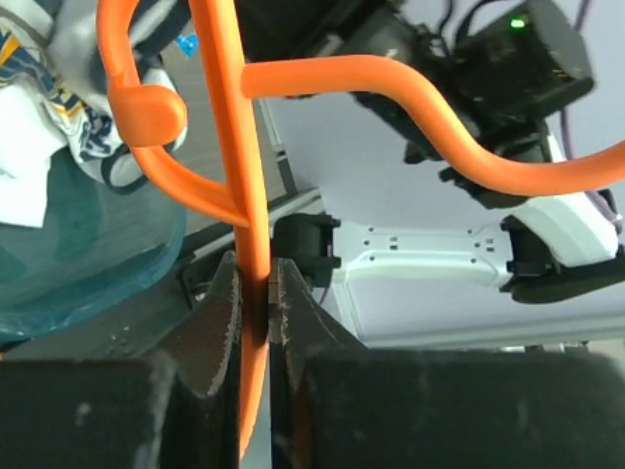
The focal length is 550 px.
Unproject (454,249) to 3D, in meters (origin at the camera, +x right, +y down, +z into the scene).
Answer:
(0.150, 0.015, 0.601)

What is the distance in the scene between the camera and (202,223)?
2.185 feet

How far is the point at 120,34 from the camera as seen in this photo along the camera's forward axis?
0.328 ft

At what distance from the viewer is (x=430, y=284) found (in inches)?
36.36

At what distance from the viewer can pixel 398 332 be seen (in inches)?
38.43

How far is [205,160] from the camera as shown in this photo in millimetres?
693

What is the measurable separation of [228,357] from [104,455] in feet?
0.171

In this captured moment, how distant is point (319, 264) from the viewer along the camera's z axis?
0.596 m

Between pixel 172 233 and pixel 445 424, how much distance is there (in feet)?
1.580

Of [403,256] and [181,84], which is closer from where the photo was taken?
[403,256]

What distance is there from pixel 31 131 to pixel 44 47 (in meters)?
0.064

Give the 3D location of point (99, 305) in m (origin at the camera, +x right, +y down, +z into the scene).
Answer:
(-0.162, 0.054, 0.411)

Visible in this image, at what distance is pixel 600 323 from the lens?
832mm

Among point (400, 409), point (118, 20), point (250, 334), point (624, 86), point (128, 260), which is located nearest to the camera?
point (400, 409)

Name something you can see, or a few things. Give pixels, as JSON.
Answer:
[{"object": "bare hanger", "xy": [221, 47]}]

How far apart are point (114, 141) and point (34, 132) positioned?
0.246ft

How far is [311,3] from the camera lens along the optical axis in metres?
0.322

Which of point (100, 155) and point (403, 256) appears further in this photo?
point (403, 256)
